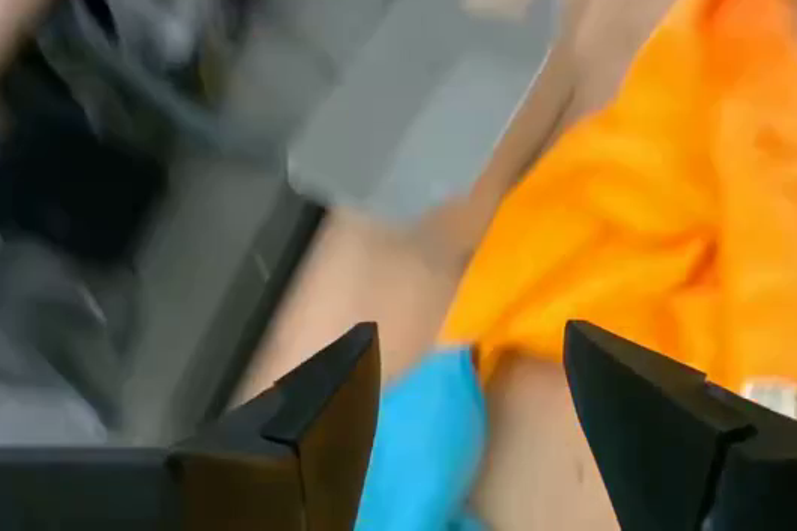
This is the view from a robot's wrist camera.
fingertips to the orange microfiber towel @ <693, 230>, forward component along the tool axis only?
Along the tool axis, the orange microfiber towel @ <693, 230> sits beyond the tool tip by 6.2 inches.

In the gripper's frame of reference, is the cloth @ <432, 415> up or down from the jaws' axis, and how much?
For the arm to point straight at the cloth @ <432, 415>, its up/down shift in the gripper's own frame is 4.6 inches down.

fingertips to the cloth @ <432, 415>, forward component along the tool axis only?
Along the tool axis, the cloth @ <432, 415> sits beyond the tool tip by 5.1 inches.

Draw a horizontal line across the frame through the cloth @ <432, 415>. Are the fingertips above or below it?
The fingertips appear above the cloth @ <432, 415> in the frame.

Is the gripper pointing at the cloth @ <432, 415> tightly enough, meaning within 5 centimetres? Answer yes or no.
No

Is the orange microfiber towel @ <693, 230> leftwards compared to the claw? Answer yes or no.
No

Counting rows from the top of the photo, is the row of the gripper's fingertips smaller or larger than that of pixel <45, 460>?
The row number is smaller for the gripper's fingertips.

